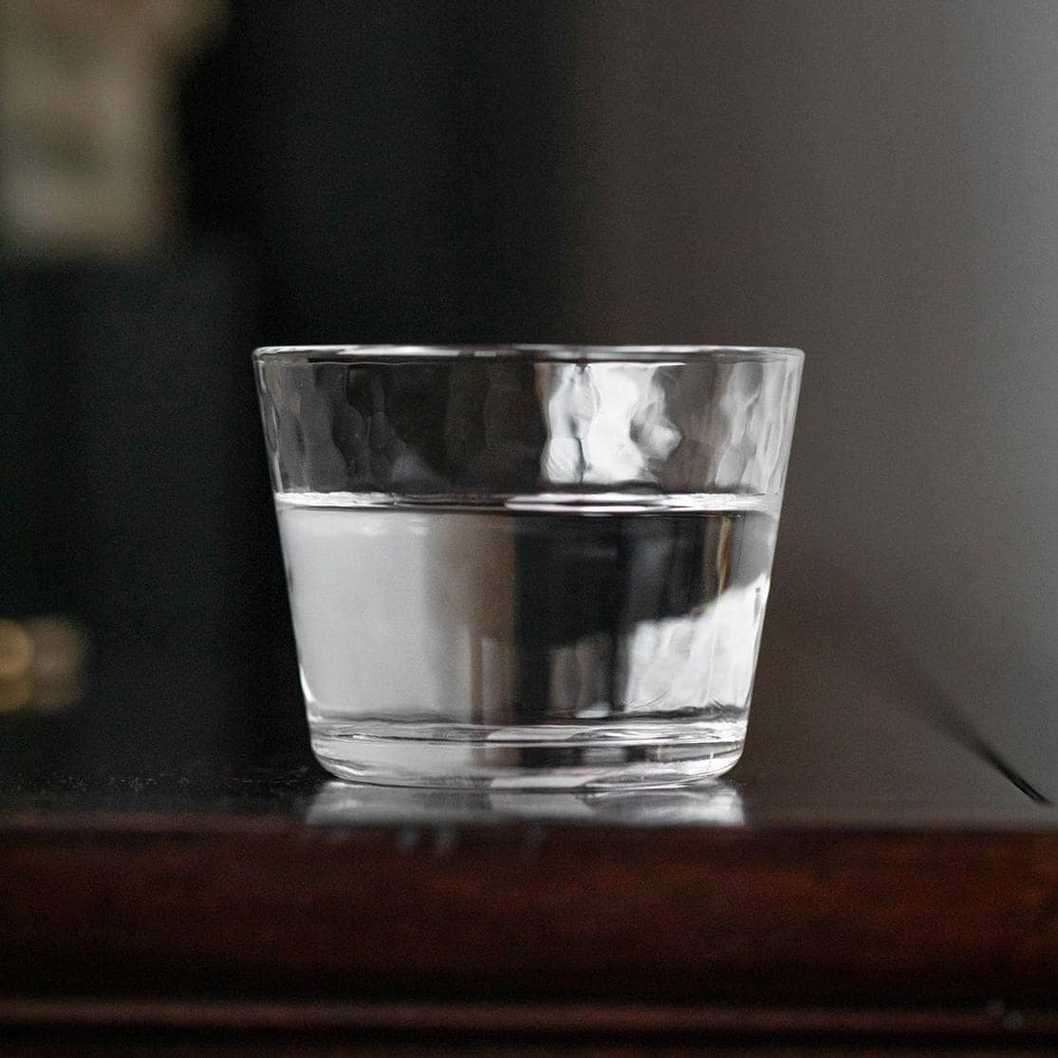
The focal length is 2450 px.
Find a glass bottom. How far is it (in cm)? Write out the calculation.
Pixel: (529, 754)
Edge pixels: (316, 754), (738, 754)
Apparent size = 738 - 316 = 422 px
Actual size ≈ 6.8 cm
Distance = focal length × actual size / apparent size = 2450 × 6.8 / 422 = 39.5 cm
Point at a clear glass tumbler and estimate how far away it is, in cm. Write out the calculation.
Pixel: (529, 553)
Edge pixels: (284, 553), (770, 553)
Apparent size = 770 - 284 = 486 px
Actual size ≈ 7.7 cm
Distance = focal length × actual size / apparent size = 2450 × 7.7 / 486 = 38.8 cm
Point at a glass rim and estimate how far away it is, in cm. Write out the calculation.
Pixel: (532, 352)
Edge pixels: (253, 352), (803, 352)
Apparent size = 803 - 253 = 550 px
Actual size ≈ 8.6 cm
Distance = focal length × actual size / apparent size = 2450 × 8.6 / 550 = 38.3 cm
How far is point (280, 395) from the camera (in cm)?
40.5
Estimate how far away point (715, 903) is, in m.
0.356
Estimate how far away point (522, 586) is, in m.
0.384
